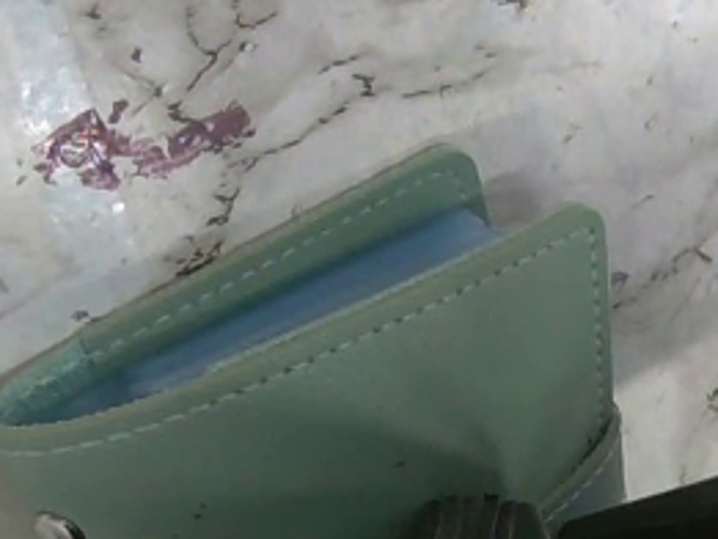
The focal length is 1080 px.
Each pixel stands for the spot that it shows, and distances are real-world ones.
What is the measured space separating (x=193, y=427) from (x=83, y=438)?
0.01 m

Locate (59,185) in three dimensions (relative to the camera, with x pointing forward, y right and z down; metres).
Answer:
(0.130, -0.033, -0.009)

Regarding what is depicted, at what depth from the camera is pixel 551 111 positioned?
16.3 centimetres

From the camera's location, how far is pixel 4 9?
0.12 meters

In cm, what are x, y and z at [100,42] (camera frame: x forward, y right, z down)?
(12.8, -2.8, -2.5)

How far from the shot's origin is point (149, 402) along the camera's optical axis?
0.13 m

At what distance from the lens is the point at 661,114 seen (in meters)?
0.17

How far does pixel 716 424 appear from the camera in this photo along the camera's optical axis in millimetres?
211

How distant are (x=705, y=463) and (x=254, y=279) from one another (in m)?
0.12

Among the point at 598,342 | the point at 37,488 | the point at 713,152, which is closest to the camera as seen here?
the point at 37,488

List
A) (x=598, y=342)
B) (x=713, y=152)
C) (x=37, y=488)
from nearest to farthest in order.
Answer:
1. (x=37, y=488)
2. (x=598, y=342)
3. (x=713, y=152)

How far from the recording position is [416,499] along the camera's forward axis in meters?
0.14

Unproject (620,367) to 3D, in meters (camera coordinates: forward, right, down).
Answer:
(0.190, 0.047, 0.017)

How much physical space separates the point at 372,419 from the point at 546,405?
0.03 meters

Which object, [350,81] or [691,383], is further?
[691,383]

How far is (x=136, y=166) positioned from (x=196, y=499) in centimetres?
4.0

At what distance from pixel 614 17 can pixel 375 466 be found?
0.08m

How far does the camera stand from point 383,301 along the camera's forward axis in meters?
0.13

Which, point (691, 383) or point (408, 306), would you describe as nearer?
point (408, 306)

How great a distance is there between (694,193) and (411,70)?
6.4 cm

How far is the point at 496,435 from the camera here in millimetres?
146

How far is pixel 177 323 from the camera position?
13.9cm
